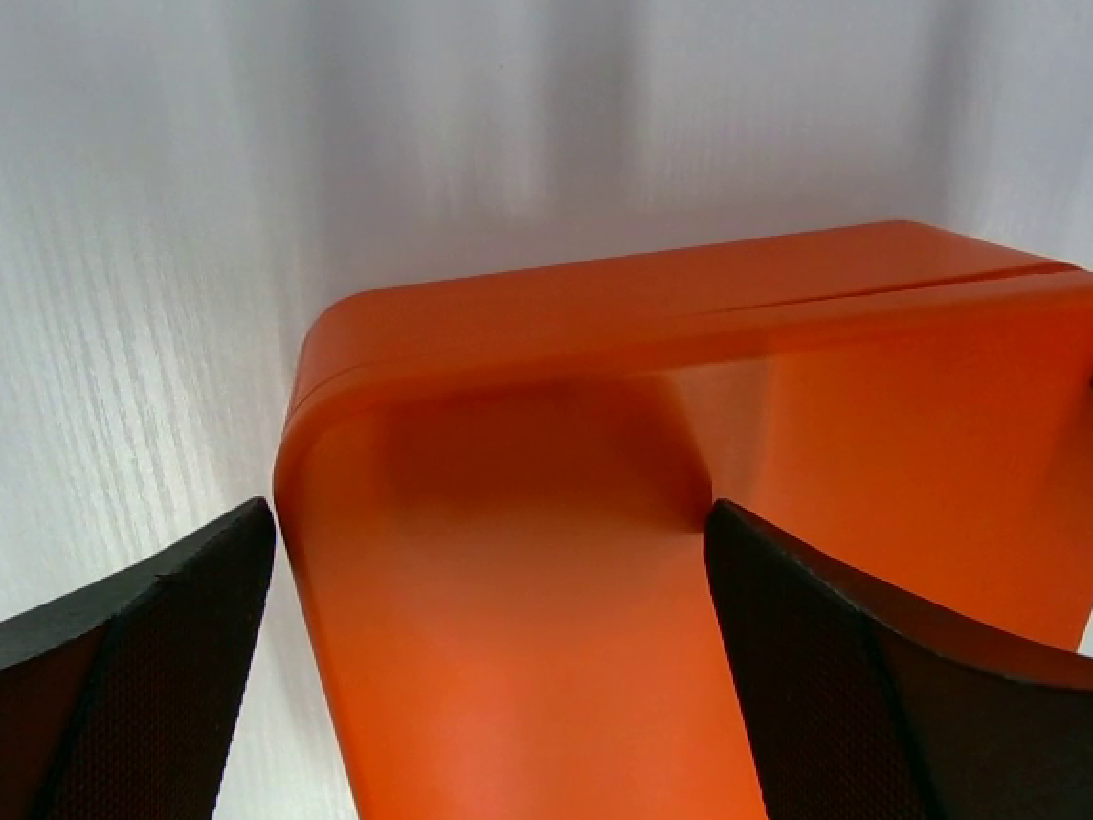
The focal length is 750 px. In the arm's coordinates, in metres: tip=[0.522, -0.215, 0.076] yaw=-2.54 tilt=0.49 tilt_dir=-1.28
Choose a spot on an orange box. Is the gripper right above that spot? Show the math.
Orange box: pixel (510, 453)
Where the gripper would land: (488, 515)
Error right in the image ~ 0.002 m
Error up in the image ~ 0.018 m
Image right, in the arm's axes = (cos(yaw), sin(yaw)) = (cos(-2.54), sin(-2.54)) = (-0.824, -0.566)
Image up, in the arm's axes = (-sin(yaw), cos(yaw)) = (0.566, -0.824)
Move = error right * image right + error up * image up = 0.002 * (-0.824, -0.566) + 0.018 * (0.566, -0.824) = (0.009, -0.016) m
New position = tip + move = (0.522, -0.215) + (0.009, -0.016) = (0.531, -0.231) m
Distance to move = sqrt(0.009**2 + (-0.016)**2) = 0.018 m
Lined up (within 0.02 m)? 0.018 < 0.02, so yes
